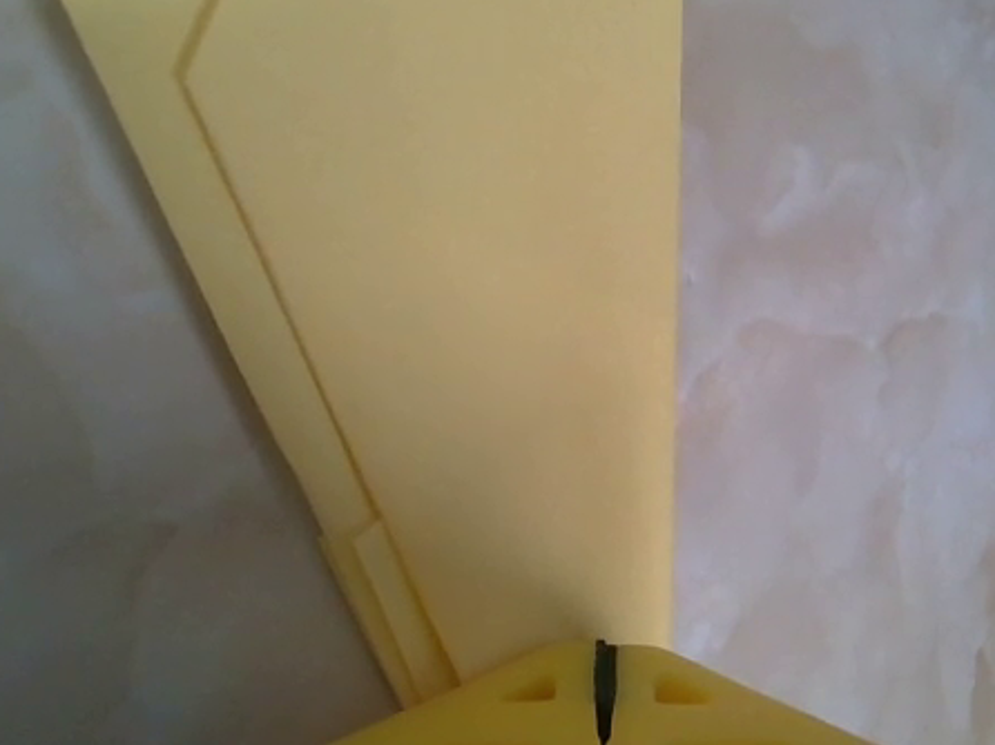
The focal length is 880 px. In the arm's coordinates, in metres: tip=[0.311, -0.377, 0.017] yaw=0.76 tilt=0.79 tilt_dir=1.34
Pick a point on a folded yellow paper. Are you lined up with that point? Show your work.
Folded yellow paper: at (453, 233)
Where the gripper would land, going straight down: (582, 682)
Gap right in the picture ≈ -0.018 m
Gap up in the picture ≈ 0.048 m
Picture right, in the arm's axes = (cos(yaw), sin(yaw)) = (cos(0.76), sin(0.76)) = (0.725, 0.689)
Picture up, in the arm's axes = (-sin(yaw), cos(yaw)) = (-0.689, 0.725)
Move = gap right × picture right + gap up × picture up = -0.018 × (0.725, 0.689) + 0.048 × (-0.689, 0.725) = (-0.046, 0.022) m
New position = tip + move = (0.311, -0.377) + (-0.046, 0.022) = (0.265, -0.355) m
Length of the move = √((-0.046)² + 0.022²) = 0.051 m
Lined up (within 0.02 m)? 0.051 ≥ 0.02, so no
